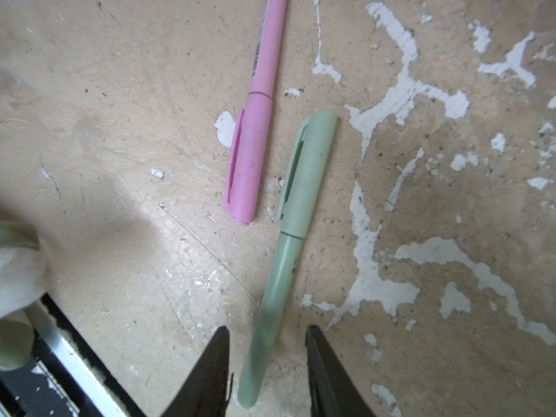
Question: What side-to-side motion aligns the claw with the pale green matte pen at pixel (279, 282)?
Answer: 6mm to the right

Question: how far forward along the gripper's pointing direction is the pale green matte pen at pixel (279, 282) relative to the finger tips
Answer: approx. 21mm

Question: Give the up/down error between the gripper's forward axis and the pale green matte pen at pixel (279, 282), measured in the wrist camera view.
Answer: 10mm up

